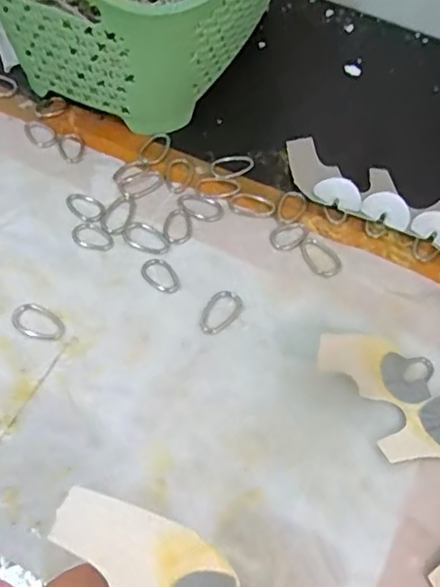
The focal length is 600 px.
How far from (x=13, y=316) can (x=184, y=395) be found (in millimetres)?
121

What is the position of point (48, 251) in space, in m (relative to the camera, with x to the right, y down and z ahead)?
(-0.116, -0.028, 0.408)

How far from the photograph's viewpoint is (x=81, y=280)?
1.309ft

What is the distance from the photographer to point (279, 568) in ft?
1.02

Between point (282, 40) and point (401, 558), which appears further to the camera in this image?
point (282, 40)

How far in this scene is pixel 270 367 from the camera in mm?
373

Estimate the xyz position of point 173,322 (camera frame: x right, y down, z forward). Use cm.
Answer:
(-3.0, 1.9, 38.6)

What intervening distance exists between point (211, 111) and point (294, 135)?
0.230 feet

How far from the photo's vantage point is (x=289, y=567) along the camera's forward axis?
312 mm

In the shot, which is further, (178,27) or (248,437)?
(178,27)

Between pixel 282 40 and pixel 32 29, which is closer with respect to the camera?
pixel 32 29

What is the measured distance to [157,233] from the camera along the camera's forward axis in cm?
42.5

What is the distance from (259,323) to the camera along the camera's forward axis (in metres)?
0.39

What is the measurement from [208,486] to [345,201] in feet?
0.76

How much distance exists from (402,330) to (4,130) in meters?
0.33

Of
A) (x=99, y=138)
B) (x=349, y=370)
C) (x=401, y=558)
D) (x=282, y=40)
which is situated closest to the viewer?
(x=401, y=558)

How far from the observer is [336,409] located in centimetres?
35.4

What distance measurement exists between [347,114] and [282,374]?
247mm

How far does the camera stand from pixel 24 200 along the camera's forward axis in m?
0.43

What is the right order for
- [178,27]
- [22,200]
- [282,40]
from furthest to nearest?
1. [282,40]
2. [22,200]
3. [178,27]

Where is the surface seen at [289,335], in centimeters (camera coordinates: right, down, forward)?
(4.4, 2.7, 38.4)

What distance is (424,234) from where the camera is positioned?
0.43 meters
